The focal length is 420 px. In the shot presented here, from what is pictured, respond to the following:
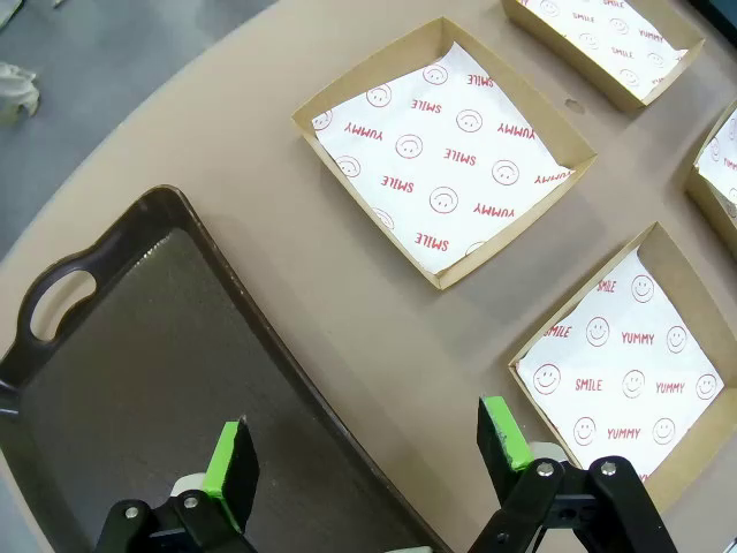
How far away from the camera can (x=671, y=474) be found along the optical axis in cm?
19.5

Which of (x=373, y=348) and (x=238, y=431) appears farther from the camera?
(x=373, y=348)

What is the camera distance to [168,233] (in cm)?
26.7

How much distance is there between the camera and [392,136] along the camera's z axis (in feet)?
0.857

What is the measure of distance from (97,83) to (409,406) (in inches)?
52.87

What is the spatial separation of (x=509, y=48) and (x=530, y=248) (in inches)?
6.12

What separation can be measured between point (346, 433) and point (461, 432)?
0.067 m

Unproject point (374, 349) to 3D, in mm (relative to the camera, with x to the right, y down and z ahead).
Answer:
(4, 40, 243)

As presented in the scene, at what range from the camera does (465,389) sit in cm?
23.3

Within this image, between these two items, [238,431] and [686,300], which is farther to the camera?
[686,300]

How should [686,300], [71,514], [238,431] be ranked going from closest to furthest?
1. [238,431]
2. [686,300]
3. [71,514]

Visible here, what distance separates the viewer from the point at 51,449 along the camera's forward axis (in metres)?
0.252

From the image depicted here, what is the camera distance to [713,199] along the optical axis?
0.673 ft

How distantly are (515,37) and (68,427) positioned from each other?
1.511 ft

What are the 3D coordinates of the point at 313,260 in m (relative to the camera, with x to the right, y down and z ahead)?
(-0.033, -0.013, 0.255)

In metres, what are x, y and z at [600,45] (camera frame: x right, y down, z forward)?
(0.186, -0.188, 0.258)

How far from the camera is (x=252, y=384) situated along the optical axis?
24.3cm

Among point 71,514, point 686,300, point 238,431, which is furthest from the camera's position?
point 71,514

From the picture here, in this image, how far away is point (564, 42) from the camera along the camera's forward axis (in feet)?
0.784

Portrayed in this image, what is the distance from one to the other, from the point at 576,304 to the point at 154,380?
27.3 cm

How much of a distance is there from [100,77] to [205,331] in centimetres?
124.1

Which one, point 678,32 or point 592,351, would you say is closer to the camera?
point 592,351

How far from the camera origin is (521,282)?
0.239 m
